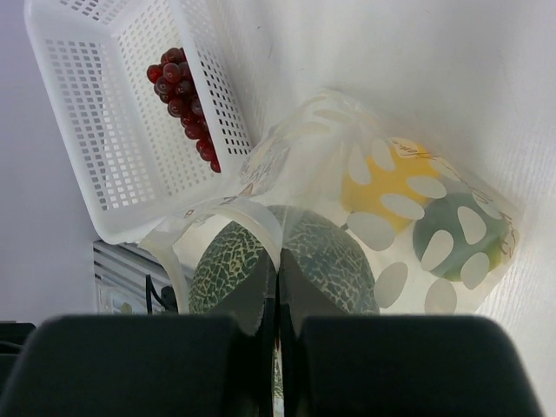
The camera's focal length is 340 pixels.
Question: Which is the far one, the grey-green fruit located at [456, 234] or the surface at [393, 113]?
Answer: the surface at [393, 113]

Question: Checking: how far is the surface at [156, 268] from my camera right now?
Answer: approx. 584 millimetres

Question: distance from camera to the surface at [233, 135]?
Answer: approx. 365 millimetres

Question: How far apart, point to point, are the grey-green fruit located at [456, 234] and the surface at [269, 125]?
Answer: approx. 239 millimetres

